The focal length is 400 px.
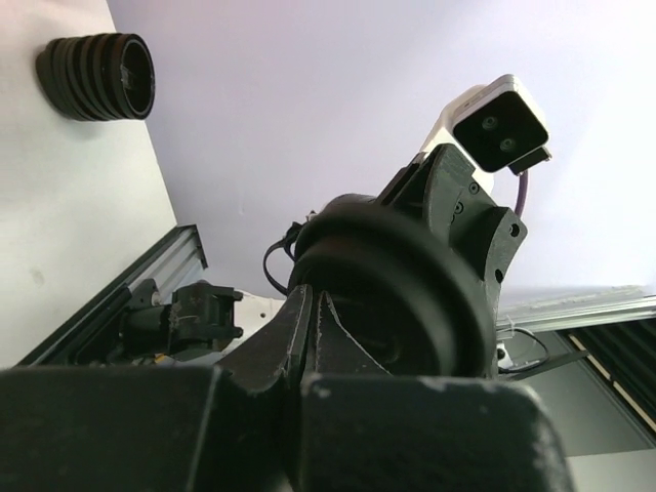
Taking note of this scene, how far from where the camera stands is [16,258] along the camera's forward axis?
1.220 feet

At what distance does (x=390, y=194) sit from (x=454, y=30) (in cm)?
55.8

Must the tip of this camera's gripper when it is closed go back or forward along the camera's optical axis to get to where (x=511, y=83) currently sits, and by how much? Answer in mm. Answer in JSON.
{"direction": "forward", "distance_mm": 67}

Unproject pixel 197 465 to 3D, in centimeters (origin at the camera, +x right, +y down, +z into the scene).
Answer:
(-1.1, 1.8, 3.3)

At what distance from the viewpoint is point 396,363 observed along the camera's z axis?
140 mm

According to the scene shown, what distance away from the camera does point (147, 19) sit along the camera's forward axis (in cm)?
65.5

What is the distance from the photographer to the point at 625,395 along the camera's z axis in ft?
6.658

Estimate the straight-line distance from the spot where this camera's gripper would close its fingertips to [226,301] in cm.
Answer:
36.3

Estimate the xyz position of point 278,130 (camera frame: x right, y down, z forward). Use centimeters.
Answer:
(-8.5, -21.4, 71.7)

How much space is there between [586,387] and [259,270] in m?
2.142

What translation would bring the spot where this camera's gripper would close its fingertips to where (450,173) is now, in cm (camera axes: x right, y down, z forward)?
(7.1, -5.8, 6.4)

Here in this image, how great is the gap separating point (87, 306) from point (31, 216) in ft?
0.390

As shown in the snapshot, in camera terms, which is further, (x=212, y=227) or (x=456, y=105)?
(x=212, y=227)

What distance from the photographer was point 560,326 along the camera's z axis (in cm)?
80.5

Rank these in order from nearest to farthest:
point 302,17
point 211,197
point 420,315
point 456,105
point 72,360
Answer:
point 420,315 < point 456,105 < point 72,360 < point 302,17 < point 211,197

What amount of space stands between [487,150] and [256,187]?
22.29 inches

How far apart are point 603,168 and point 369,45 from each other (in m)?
0.476

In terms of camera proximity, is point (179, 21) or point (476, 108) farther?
point (179, 21)

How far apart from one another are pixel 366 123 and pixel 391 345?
0.626 metres

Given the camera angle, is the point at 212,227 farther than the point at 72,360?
Yes

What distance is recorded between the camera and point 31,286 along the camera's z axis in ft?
1.257

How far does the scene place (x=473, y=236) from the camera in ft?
0.743

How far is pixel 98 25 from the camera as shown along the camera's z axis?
56.2cm

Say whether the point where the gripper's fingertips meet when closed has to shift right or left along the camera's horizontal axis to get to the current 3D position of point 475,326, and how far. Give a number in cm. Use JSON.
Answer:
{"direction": "right", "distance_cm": 5.4}

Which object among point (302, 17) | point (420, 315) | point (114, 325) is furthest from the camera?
point (302, 17)

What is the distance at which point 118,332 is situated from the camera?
49.4 cm

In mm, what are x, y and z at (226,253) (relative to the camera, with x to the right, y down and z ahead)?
(-201, 6, 814)
